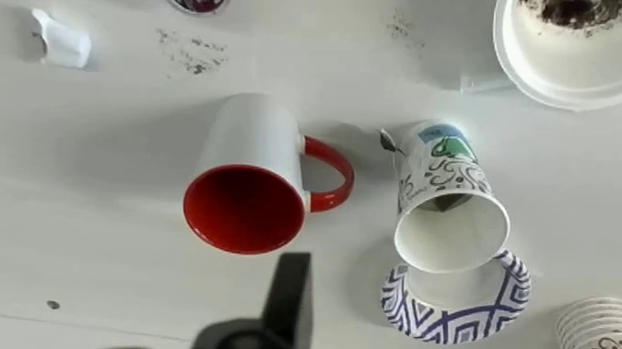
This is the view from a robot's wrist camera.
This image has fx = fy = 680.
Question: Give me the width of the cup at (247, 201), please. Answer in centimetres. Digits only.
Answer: 9.4

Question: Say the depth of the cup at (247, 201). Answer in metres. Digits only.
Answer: 0.551

